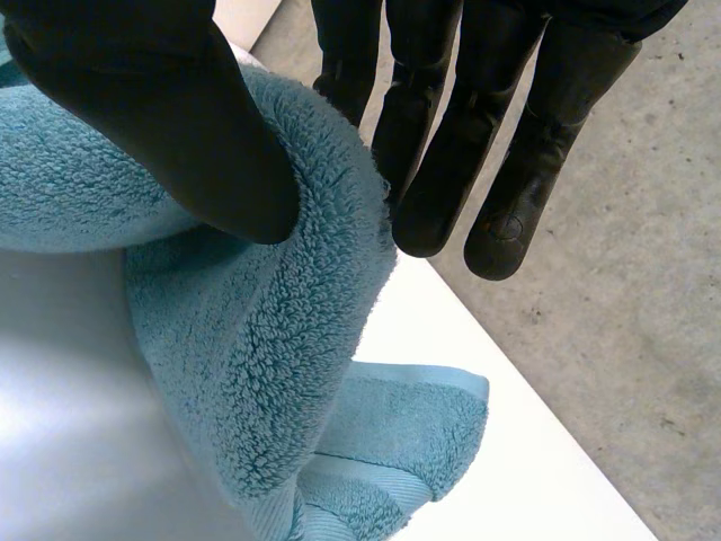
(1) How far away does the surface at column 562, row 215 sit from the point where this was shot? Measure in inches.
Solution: 24.5 in
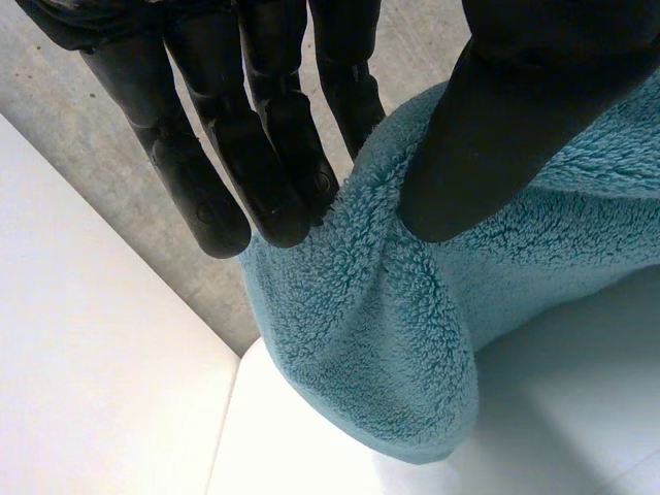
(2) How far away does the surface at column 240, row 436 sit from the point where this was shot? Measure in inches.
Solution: 18.4 in
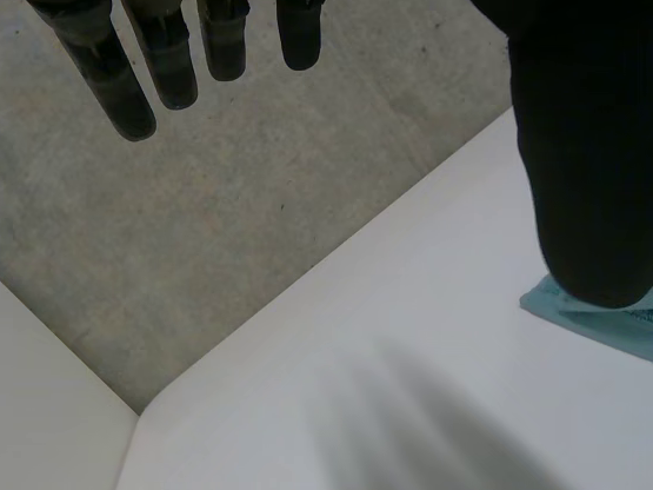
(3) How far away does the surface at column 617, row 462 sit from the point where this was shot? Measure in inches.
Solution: 8.0 in
